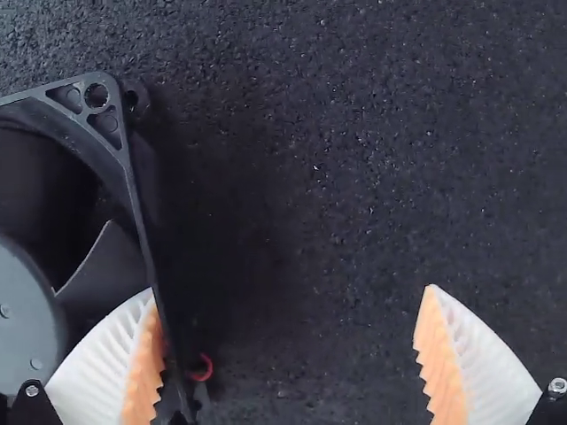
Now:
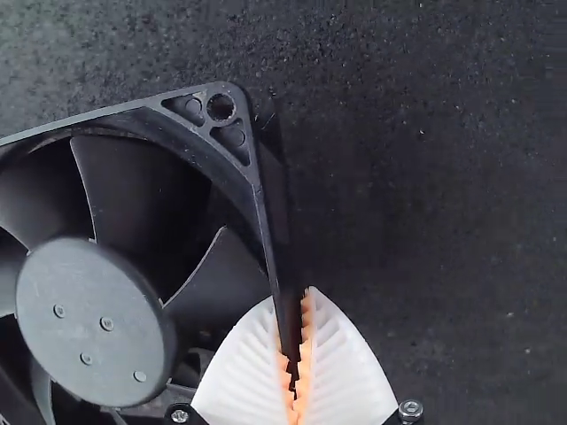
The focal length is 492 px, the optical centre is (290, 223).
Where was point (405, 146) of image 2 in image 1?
[292, 182]
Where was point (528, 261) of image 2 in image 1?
hidden
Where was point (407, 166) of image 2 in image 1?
[293, 205]
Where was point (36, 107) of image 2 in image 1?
out of view
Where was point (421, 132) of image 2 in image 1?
[311, 167]
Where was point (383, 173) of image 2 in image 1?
[265, 212]
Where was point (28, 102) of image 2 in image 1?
out of view
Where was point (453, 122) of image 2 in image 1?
[350, 156]
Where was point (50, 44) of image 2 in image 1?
out of view
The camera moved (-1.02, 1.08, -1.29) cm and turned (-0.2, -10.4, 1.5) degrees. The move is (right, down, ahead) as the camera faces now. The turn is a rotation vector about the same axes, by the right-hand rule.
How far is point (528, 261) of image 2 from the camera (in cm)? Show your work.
Same point in image 1: hidden, so can't triangulate
Depth by eye ≈ 14.0 cm
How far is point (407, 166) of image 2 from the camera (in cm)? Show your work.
Same point in image 1: (293, 205)
Lens distortion: small
Without the rotation = (293, 205) rotated by (0.2, 10.4, -1.5) degrees = (383, 202)
Shift in y = 202 − 166 = 36 px
Pixels from centre = 202 − 223 = -21 px
Depth = (focal length × move down − pixels from centre × move ahead) ÷ shift = (492 × 1.08 − (-21) × (-1.29)) ÷ 36 = (531.36 − 27.09) ÷ 36 = 504.27 ÷ 36 = 14.0 cm
